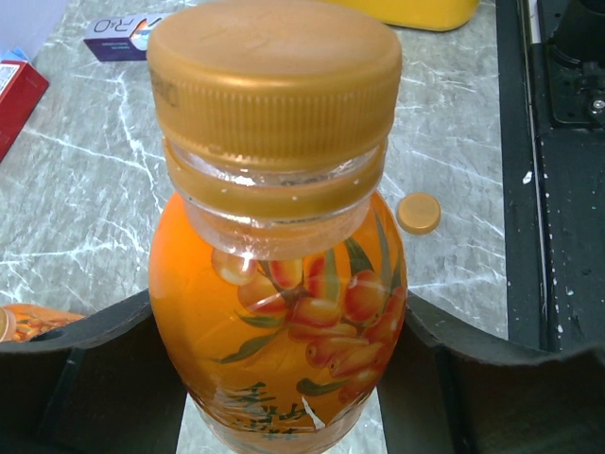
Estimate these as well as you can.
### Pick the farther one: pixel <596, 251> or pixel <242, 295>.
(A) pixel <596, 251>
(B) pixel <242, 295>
(A) pixel <596, 251>

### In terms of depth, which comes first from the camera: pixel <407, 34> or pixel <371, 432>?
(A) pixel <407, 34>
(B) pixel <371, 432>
(B) pixel <371, 432>

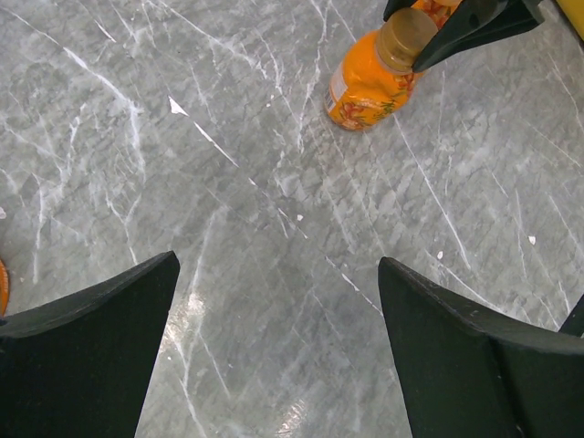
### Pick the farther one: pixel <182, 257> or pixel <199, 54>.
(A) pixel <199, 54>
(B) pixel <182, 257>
(A) pixel <199, 54>

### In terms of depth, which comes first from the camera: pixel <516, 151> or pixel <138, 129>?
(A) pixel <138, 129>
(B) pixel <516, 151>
(A) pixel <138, 129>

